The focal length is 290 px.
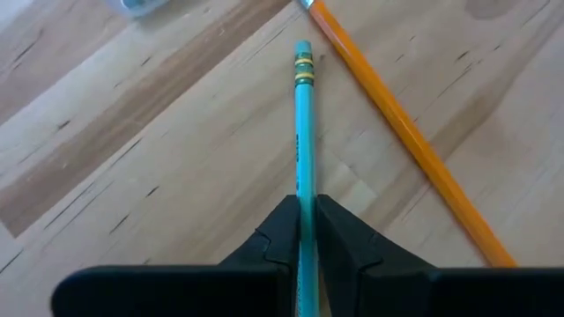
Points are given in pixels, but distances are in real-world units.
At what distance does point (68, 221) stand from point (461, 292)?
0.135m

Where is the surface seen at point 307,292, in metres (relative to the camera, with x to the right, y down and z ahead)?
(0.008, 0.048, 0.102)

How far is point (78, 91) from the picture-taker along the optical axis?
0.409ft

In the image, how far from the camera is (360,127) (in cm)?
12.1

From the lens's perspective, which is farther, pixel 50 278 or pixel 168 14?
pixel 168 14

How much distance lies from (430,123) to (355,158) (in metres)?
0.036

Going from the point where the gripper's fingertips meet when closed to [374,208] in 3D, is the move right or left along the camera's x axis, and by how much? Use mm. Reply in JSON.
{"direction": "right", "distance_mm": 26}

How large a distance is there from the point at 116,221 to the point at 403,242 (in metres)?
0.114

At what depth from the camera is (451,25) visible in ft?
0.428

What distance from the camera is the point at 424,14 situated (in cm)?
13.2

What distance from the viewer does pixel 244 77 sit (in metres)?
0.126

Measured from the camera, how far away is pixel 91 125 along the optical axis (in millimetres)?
122

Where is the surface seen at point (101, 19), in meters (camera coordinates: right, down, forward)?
(-0.085, -0.066, 0.132)

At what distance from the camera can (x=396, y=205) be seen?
0.114m

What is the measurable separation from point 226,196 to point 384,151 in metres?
0.068

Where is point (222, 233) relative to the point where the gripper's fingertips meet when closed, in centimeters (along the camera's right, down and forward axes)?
(-3.4, 1.0, 0.3)

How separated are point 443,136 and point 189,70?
0.374 feet

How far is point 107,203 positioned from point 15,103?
0.063 metres

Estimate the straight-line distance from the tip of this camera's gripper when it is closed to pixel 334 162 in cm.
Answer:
2.3

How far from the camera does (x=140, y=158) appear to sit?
0.389 ft

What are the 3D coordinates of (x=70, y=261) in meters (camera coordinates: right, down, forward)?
(-0.084, 0.040, 0.111)

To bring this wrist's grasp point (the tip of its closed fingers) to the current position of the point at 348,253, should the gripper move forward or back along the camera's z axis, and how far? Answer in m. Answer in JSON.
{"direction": "back", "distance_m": 0.041}

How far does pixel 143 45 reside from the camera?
12.9 centimetres
